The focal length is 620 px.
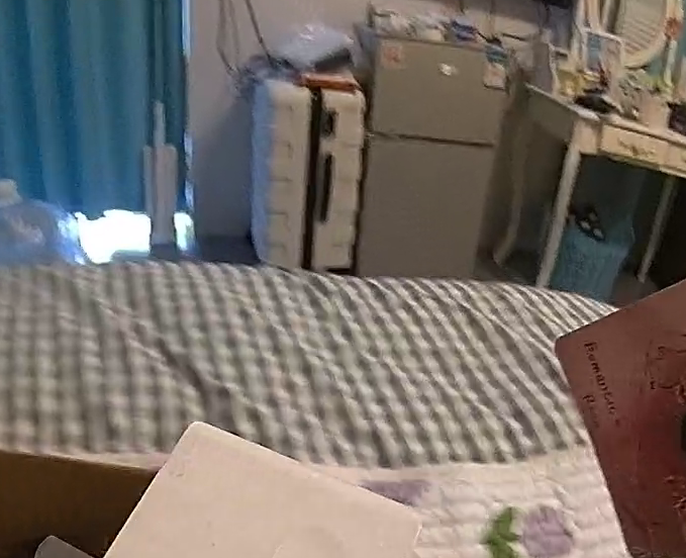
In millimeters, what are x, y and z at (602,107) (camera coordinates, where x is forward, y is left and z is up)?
(1779, -810, 566)

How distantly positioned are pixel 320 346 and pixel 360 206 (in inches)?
54.93

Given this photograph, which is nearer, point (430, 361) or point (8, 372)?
point (8, 372)

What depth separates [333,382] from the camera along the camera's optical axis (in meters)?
0.472

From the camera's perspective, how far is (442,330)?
21.98 inches

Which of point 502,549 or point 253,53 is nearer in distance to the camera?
point 502,549

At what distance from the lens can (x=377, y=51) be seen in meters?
1.659

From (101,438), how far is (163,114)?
1886 millimetres

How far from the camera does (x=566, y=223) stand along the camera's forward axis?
6.433ft

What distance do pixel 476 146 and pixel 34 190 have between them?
5.023 feet

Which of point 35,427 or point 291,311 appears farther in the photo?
point 291,311

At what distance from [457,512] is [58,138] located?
2062mm

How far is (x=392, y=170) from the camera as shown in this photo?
1836mm

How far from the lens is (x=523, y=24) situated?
202.3 cm

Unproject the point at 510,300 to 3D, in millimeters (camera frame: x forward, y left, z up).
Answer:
(607, -167, -16)

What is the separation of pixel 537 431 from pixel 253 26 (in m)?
1.802

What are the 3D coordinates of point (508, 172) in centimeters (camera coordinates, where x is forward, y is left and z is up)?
(218.0, -59.7, 40.1)

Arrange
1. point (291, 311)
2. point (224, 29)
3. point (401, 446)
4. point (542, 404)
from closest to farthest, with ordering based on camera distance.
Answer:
point (401, 446), point (542, 404), point (291, 311), point (224, 29)

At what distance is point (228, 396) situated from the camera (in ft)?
1.414

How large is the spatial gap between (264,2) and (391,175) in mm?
712

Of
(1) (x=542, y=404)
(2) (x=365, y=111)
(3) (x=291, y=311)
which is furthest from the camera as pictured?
(2) (x=365, y=111)

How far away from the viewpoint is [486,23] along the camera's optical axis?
2.005m

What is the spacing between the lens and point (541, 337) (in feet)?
1.847
